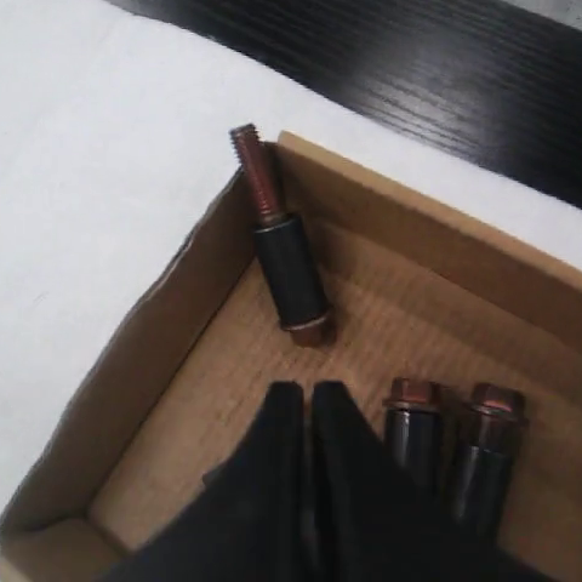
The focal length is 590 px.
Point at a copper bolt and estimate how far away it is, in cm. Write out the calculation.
Pixel: (251, 152)
Edges: (243, 127), (275, 223)
Span in pixels = sqrt((275 - 243)^2 + (223 - 127)^2) = 101 px
True span ≈ 3.5 cm
Depth = focal length * true span / span in pixels = 590 * 3.5 / 101 = 20.4 cm
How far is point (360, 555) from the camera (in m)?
0.064
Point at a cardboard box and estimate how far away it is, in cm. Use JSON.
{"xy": [445, 300], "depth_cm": 21.8}
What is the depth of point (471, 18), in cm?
25.5
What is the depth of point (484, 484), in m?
0.187
